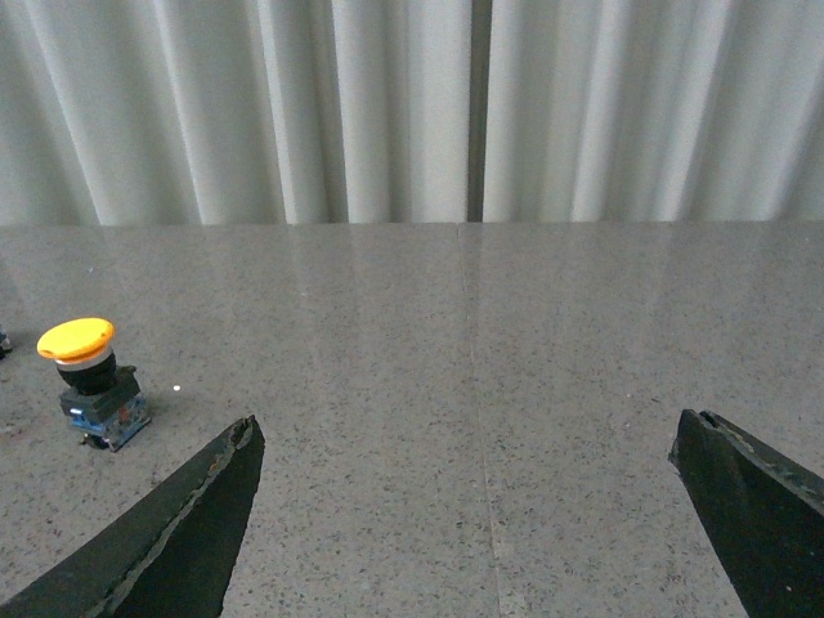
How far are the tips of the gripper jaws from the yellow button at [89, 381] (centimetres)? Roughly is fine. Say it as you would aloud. twenty-seven centimetres
